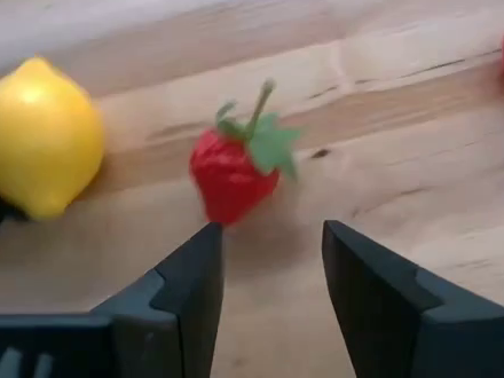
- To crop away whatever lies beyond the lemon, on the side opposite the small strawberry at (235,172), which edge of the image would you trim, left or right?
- Left
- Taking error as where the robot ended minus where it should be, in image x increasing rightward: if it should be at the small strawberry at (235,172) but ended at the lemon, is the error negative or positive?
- Negative
